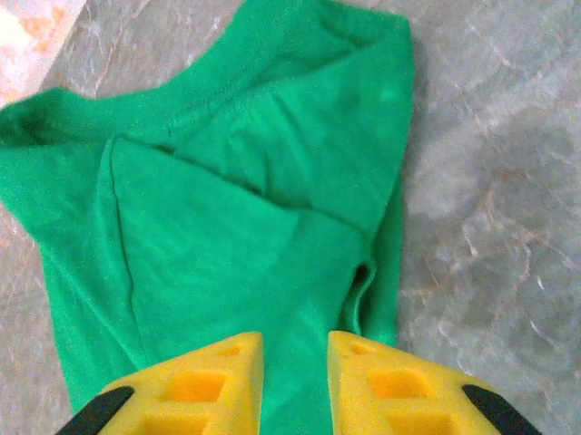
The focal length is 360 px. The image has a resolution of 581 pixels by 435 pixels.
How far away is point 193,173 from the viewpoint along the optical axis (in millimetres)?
168

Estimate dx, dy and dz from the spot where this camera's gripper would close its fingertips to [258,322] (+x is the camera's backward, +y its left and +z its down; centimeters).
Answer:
(-6.2, 1.6, 1.2)

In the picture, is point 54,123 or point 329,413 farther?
point 54,123

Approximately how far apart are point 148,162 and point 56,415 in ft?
0.80

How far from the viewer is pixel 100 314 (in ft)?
0.64

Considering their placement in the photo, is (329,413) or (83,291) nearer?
(329,413)

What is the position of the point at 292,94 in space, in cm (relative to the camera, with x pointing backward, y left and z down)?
(-13.9, 0.1, -4.7)

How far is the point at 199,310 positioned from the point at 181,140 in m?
0.08

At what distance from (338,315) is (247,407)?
7.3 centimetres

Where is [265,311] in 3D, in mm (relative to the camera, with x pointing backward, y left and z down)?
(-153, 12, 42)

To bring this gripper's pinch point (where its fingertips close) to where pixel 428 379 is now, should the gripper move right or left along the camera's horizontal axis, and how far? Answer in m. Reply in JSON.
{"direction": "right", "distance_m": 0.025}

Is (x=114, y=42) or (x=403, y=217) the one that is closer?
(x=403, y=217)

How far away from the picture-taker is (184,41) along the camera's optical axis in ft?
0.55

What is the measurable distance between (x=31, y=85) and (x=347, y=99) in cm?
25.0

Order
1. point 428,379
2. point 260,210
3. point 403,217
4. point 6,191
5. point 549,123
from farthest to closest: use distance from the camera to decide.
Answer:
point 6,191
point 260,210
point 403,217
point 549,123
point 428,379

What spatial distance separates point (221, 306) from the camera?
0.17m

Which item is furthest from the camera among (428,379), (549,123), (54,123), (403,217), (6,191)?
(54,123)

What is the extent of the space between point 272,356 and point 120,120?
148 mm

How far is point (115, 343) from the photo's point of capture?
0.20m

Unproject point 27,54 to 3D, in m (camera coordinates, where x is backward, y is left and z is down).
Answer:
(-0.254, 0.192, -0.116)

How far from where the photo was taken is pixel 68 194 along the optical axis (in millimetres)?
193

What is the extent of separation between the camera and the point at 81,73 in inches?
8.37

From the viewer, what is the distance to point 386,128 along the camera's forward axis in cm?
12.3

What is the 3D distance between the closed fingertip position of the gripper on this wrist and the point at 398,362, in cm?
3.1

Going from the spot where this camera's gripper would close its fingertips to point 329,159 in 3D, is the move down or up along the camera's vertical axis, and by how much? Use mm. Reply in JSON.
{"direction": "up", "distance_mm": 56}

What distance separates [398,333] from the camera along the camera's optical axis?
0.13m

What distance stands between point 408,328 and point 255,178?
85 millimetres
